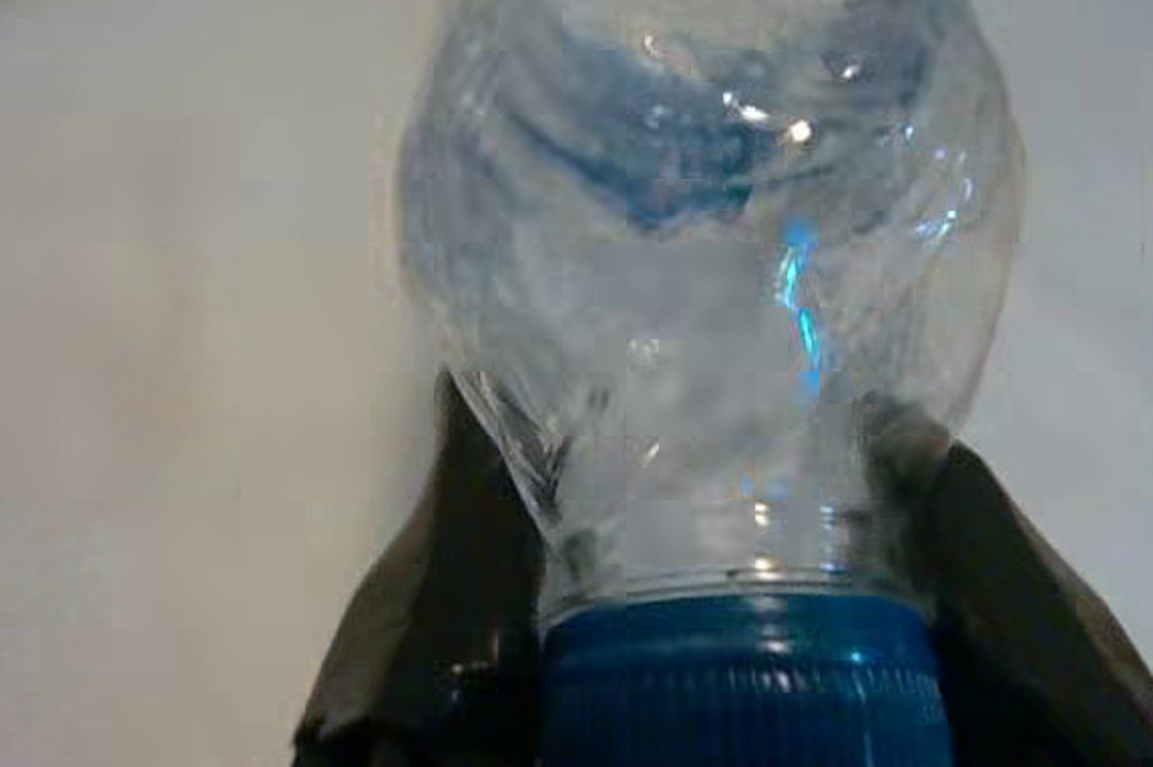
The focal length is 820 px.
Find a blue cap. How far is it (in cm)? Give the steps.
Location: (812, 719)
Edges: (546, 699), (939, 693)
Size in the image = √((939 - 546)² + (699 - 693)²) = 393 px
True size ≈ 3.0 cm
Depth = focal length × true size / size in the image = 820 × 3.0 / 393 = 6.3 cm
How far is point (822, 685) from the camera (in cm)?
5.8
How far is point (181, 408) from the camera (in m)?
0.190
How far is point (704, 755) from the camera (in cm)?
5.6
